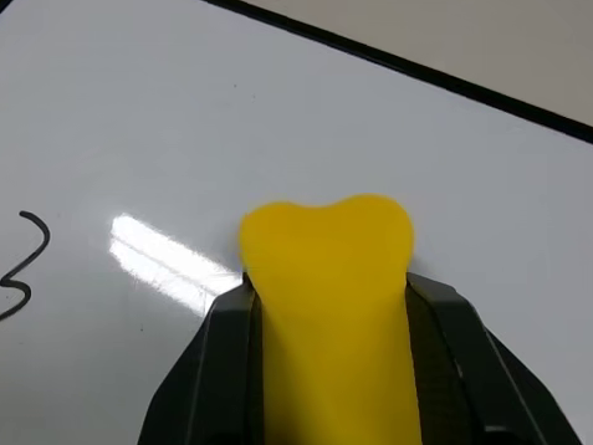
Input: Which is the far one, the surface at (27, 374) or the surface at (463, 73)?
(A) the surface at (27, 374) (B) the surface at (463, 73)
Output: B
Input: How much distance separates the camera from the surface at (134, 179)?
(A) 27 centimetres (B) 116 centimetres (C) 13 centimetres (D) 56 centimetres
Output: C
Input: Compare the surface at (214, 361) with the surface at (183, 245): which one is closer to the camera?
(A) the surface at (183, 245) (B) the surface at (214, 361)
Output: B
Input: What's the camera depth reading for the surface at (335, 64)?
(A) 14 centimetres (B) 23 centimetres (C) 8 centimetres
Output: A
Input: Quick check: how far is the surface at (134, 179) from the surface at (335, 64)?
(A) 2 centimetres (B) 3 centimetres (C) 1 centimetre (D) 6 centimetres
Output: D
